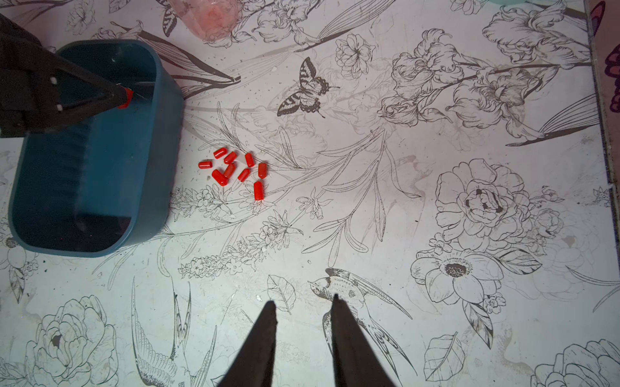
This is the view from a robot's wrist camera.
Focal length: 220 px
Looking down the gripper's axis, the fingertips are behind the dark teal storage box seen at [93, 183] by 224 mm.
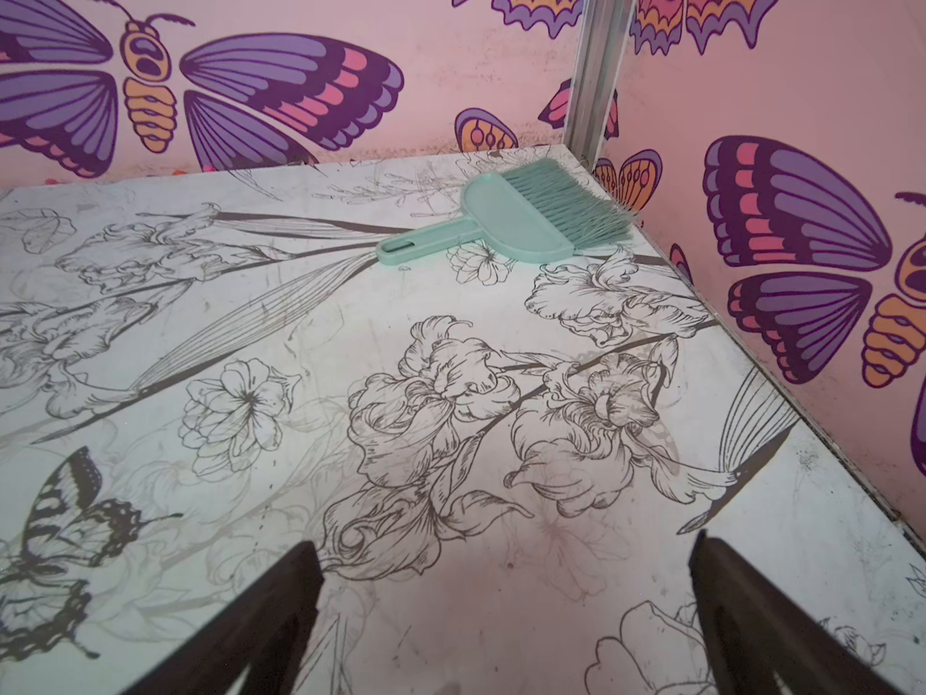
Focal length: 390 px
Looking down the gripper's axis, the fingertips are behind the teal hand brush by 271 mm.
